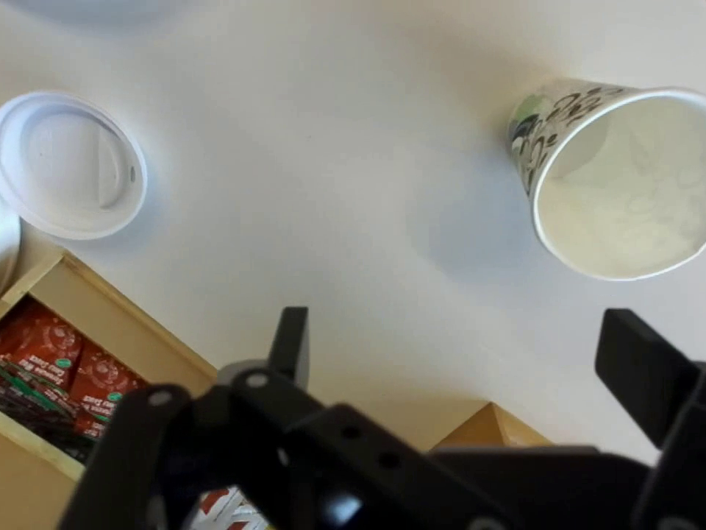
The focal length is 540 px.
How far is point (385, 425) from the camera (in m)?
0.453
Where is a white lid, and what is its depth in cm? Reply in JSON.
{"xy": [68, 165], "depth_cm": 34.1}
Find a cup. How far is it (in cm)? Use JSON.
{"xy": [640, 185], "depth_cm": 28.0}
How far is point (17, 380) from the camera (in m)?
0.326
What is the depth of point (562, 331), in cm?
40.3
